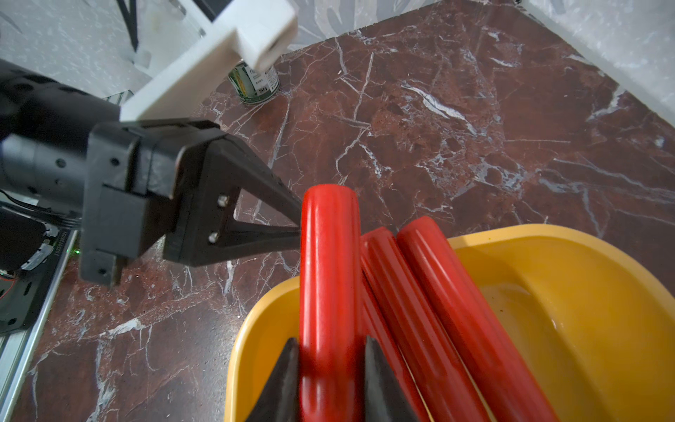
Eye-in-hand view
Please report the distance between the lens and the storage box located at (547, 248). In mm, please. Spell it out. one hundred fifty-three millimetres
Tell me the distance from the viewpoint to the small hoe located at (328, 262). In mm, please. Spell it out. eighty-eight millimetres
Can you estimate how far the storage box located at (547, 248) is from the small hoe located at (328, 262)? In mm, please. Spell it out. one hundred fifty-five millimetres
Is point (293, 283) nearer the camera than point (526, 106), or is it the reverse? point (293, 283)
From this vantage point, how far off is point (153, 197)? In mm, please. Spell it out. ninety-nine millimetres
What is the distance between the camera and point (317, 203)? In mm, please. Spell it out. ninety-six millimetres
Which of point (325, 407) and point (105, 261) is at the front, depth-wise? point (325, 407)
